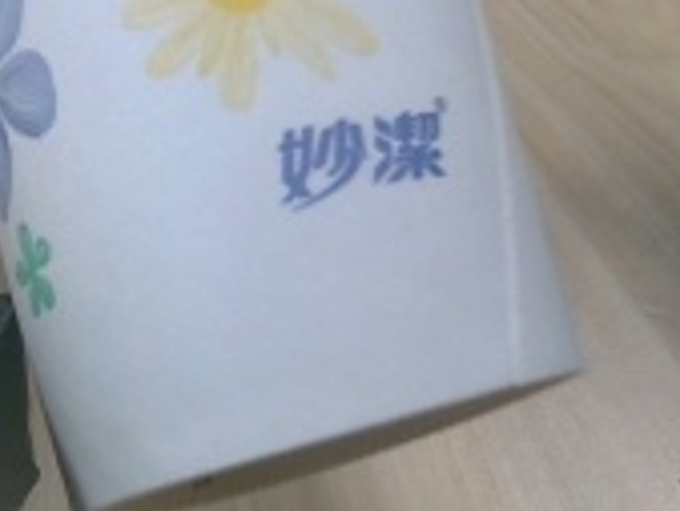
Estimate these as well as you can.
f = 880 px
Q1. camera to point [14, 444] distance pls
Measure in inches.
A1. 3.5

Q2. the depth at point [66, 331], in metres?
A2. 0.077

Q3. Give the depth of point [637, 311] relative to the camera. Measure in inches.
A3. 8.5

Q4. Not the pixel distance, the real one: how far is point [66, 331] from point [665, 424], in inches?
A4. 6.0

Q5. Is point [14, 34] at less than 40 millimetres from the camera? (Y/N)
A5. N.

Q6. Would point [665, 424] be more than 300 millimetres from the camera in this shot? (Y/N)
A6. N.

